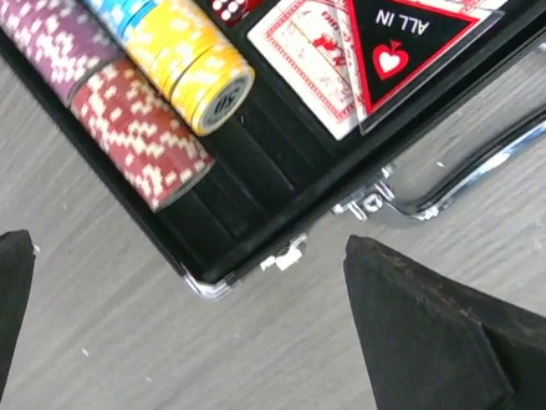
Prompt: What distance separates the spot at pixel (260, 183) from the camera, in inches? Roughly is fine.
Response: 11 in

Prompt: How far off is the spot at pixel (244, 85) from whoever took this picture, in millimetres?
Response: 257 mm

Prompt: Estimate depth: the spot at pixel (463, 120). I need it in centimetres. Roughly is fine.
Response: 26 cm

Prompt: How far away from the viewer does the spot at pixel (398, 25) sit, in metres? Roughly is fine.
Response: 0.23 m

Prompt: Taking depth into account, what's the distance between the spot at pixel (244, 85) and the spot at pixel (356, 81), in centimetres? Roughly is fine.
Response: 5 cm

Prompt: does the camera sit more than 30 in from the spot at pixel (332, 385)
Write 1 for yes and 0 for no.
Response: 0

